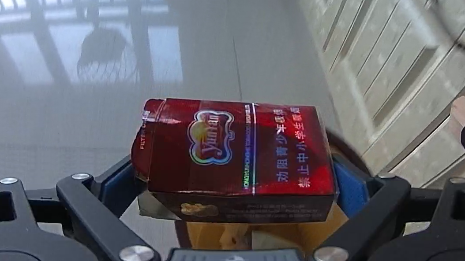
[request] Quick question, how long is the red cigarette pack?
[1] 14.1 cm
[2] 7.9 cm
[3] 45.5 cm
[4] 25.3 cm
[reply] 2
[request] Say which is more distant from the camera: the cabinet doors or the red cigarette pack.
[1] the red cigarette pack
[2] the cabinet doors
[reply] 2
